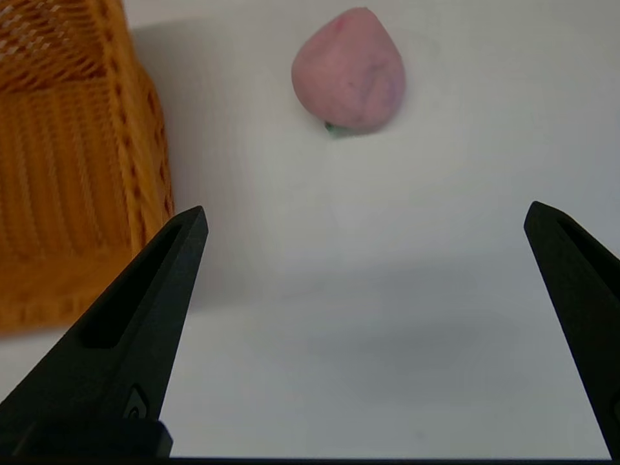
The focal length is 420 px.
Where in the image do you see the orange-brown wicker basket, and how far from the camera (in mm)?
(22, 174), 305 mm

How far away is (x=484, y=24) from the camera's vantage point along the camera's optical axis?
264 millimetres

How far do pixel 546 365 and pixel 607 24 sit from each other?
0.221 meters

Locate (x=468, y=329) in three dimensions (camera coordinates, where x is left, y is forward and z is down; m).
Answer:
(-0.105, 0.271, 0.064)

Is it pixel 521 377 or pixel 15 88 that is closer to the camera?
pixel 521 377

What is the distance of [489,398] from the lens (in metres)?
0.271

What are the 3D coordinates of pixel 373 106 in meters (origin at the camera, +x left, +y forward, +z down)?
(-0.038, 0.247, -0.075)

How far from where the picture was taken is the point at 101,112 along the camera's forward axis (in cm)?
29.7

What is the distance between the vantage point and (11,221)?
1.006 feet

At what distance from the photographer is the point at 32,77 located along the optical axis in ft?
0.964

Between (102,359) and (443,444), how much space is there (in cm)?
26.6

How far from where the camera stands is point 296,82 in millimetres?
255

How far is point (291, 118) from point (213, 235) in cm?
9.7

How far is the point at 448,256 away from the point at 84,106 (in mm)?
272

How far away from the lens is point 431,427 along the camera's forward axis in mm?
277

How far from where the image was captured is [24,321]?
23.1 centimetres
